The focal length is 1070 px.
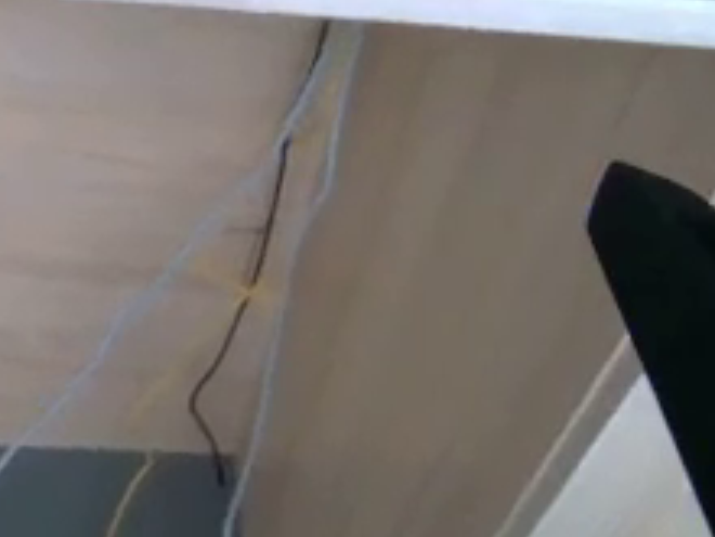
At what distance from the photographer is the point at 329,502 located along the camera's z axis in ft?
3.05

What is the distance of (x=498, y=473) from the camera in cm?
65.7

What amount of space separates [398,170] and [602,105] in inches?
10.16

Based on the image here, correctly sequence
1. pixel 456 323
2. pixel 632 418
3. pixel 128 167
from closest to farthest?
pixel 632 418 → pixel 456 323 → pixel 128 167

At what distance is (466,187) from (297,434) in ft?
1.32

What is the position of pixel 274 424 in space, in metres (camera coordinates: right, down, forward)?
(-0.086, 0.158, 1.098)

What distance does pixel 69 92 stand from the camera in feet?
2.91

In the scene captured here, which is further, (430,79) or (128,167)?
(128,167)

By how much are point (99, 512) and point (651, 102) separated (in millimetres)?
854

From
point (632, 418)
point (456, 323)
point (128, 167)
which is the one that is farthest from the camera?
point (128, 167)

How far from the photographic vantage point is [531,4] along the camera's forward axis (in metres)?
0.34

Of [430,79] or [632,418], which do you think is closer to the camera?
[632,418]

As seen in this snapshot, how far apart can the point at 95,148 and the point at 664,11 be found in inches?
26.44

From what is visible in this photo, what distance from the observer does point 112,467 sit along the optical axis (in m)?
1.22

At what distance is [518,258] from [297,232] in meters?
0.41

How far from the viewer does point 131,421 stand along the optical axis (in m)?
1.22

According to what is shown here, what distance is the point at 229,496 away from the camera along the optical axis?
1240 millimetres

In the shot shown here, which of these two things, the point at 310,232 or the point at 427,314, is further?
the point at 310,232

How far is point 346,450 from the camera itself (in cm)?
89.8

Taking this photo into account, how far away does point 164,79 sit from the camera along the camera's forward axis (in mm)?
900

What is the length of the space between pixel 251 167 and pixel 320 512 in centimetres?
31.2

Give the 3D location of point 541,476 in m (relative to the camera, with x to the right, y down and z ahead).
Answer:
(0.093, 0.110, 0.609)

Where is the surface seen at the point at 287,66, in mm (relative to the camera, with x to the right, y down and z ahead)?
(-60, -171, 914)
